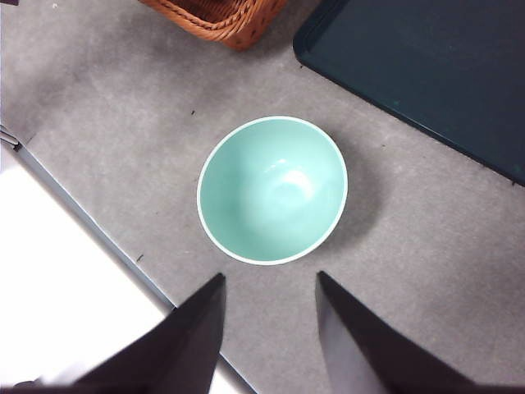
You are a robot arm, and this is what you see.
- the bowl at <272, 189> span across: 12.2 cm
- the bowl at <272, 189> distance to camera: 34.1 cm
